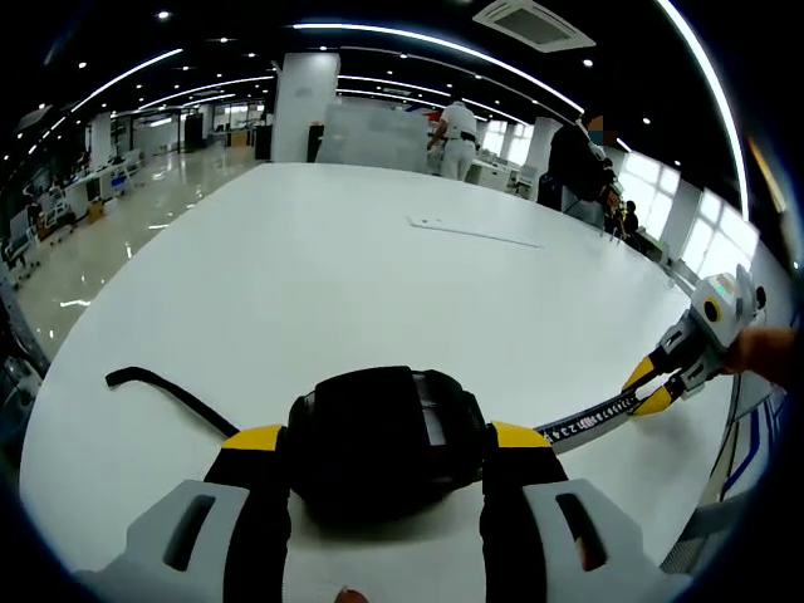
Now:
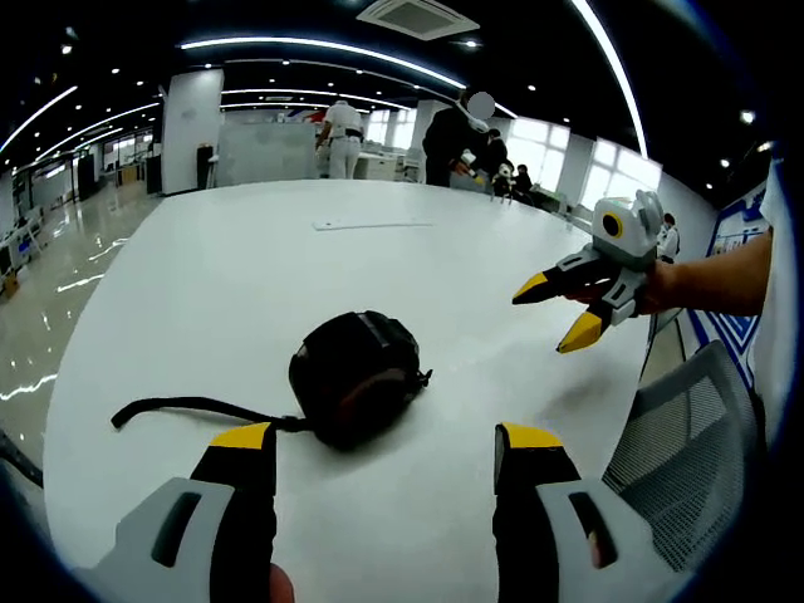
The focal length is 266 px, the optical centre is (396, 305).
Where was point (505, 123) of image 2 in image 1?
[619, 156]
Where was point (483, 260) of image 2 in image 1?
[588, 303]
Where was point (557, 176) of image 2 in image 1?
[663, 223]
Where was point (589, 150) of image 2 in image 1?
[696, 200]
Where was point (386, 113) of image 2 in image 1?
[503, 125]
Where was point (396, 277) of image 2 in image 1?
[489, 302]
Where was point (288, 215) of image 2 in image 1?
[384, 204]
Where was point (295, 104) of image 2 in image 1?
[414, 100]
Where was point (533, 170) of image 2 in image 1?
[641, 211]
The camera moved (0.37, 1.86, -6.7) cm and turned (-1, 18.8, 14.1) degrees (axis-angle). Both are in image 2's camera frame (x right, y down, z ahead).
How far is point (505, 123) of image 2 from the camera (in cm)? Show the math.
In image 1: (619, 156)
Lens distortion: too large to triangulate
Estimated depth ≈ 485.9 cm
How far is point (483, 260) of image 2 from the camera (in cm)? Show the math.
In image 1: (588, 303)
Lens distortion: too large to triangulate
Estimated depth ≈ 51.2 cm
